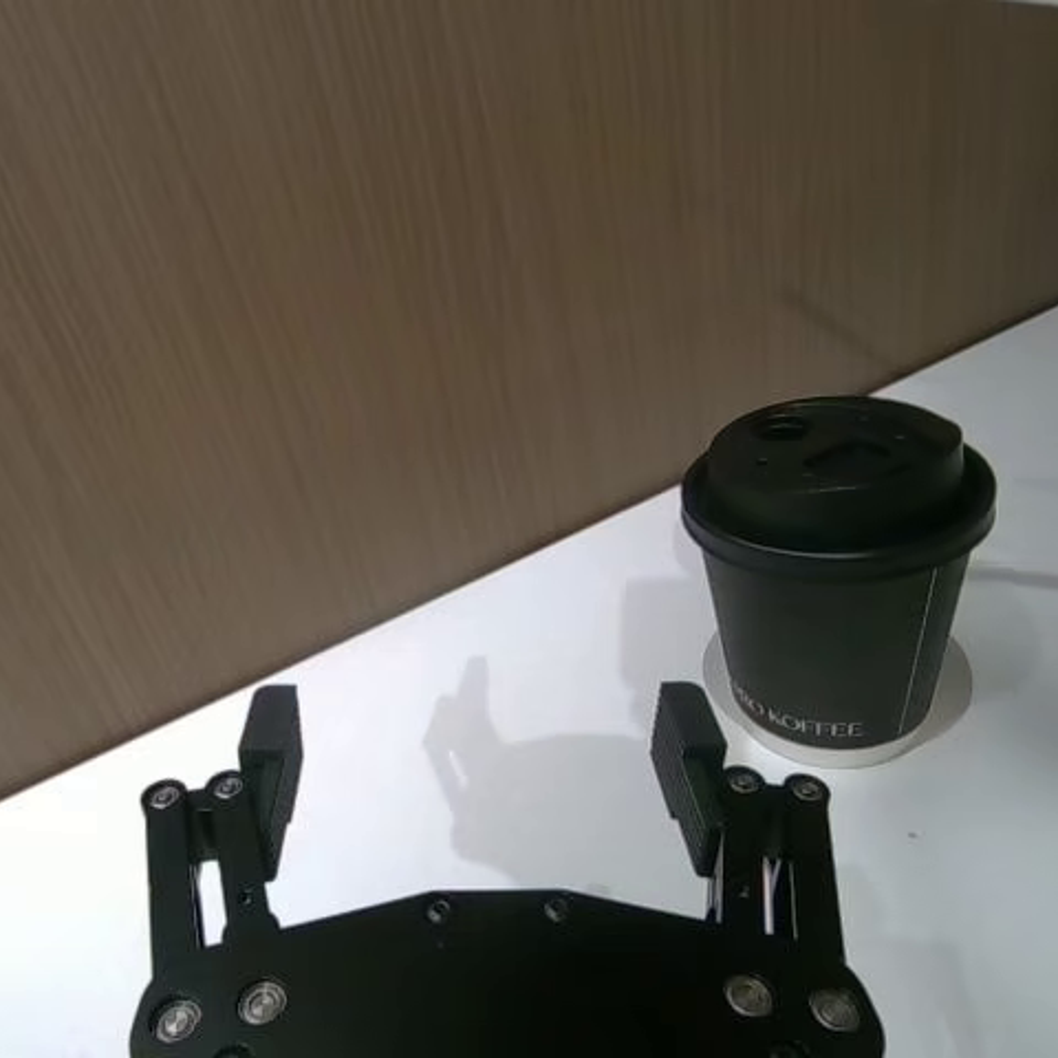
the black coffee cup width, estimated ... 8.0 cm
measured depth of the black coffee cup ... 22.4 cm
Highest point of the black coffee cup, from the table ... 11.8 cm
